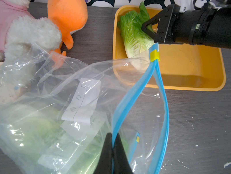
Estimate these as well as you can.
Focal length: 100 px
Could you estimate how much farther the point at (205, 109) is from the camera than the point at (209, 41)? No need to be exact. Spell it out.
Seven inches.
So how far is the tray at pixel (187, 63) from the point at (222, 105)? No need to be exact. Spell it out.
Seven inches.
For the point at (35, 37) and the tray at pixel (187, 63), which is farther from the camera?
The tray at pixel (187, 63).
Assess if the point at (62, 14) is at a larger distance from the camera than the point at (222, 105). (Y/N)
N.
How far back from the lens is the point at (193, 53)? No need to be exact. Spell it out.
Fifteen inches.
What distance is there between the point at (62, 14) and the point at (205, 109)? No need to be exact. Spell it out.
Twenty-one inches.
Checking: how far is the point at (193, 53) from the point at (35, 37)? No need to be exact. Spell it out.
Twenty inches.
